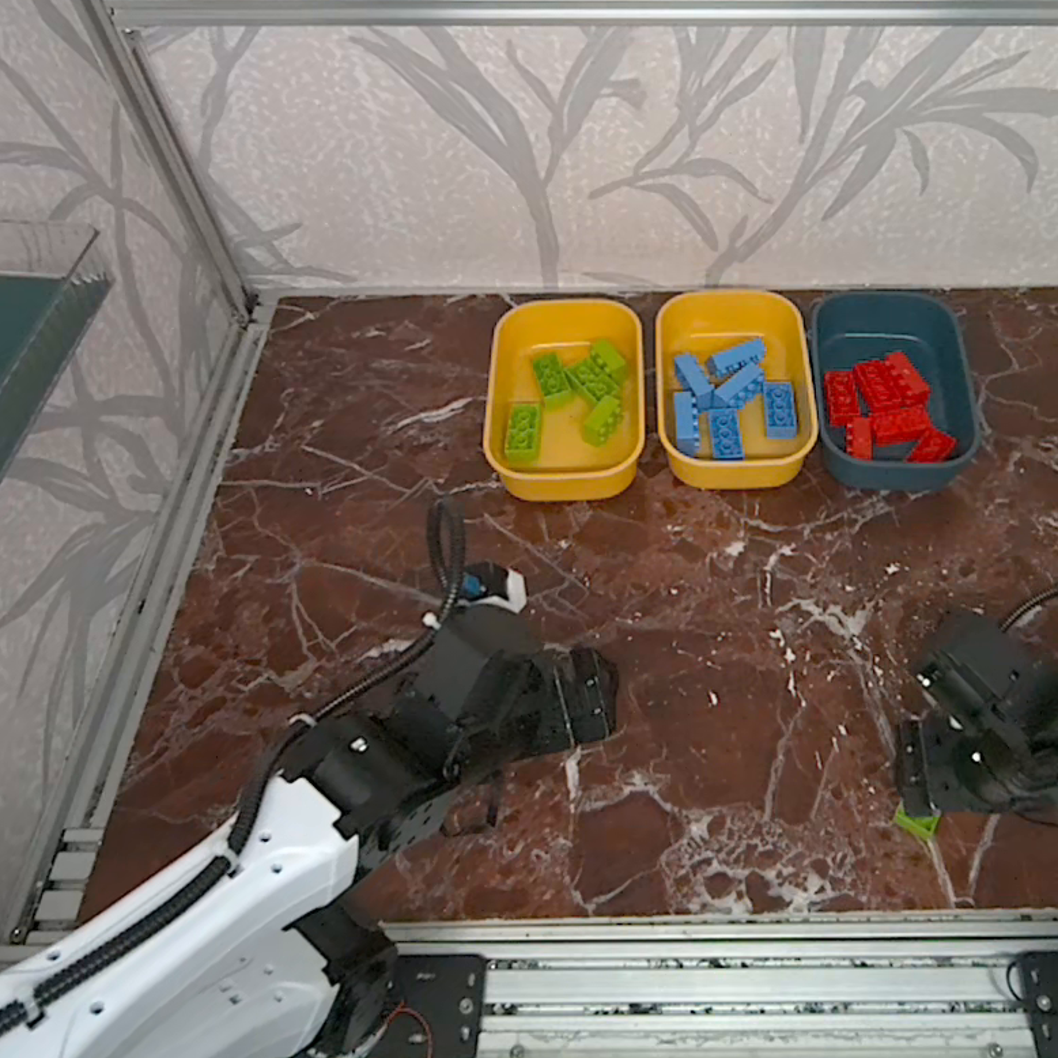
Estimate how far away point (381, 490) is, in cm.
105.8
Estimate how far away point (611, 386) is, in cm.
111.4
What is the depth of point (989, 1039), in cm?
73.8
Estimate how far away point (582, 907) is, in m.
0.801
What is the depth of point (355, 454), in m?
1.084
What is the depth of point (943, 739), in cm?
74.2
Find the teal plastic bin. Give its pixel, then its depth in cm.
(943, 356), 113.7 cm
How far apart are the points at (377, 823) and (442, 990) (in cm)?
29.3
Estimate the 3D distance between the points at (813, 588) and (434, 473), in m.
0.416
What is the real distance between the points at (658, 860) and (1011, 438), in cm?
57.7
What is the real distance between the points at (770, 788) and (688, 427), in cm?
37.1
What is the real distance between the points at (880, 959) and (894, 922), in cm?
3.8
